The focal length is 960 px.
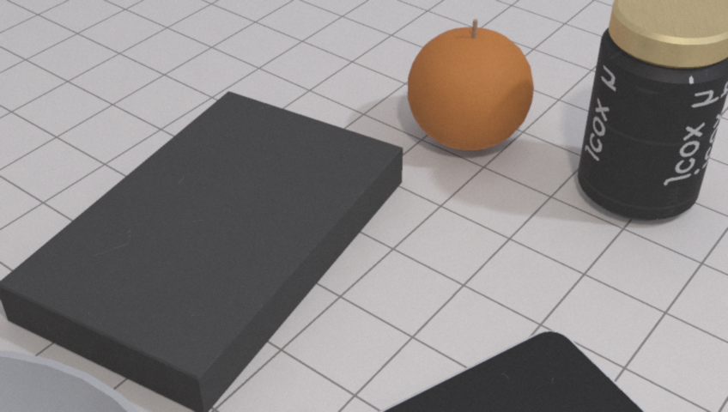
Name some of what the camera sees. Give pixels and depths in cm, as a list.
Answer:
- jar (655,106): 43.0 cm
- box (204,247): 43.0 cm

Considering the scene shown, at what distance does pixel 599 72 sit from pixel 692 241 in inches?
3.75

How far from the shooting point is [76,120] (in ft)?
1.796

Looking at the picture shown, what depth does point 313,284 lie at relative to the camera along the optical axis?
44.3cm

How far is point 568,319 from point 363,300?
92 mm

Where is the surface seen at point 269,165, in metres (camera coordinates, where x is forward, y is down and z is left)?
(0.476, -0.020, 0.047)

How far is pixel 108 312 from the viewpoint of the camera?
0.400 m

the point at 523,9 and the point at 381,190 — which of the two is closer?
the point at 381,190

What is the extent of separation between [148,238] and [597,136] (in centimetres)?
21.6

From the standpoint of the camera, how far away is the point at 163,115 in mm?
551

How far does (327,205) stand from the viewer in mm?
452

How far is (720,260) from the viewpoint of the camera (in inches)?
18.00

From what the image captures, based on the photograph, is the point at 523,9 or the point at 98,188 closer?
the point at 98,188

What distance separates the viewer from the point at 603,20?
2.078ft

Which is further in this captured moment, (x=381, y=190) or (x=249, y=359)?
(x=381, y=190)

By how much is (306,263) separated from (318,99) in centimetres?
16.2

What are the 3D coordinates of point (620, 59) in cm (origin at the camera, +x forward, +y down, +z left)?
(43.2, -6.6, -11.5)

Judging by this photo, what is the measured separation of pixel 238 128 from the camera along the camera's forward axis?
19.68 inches
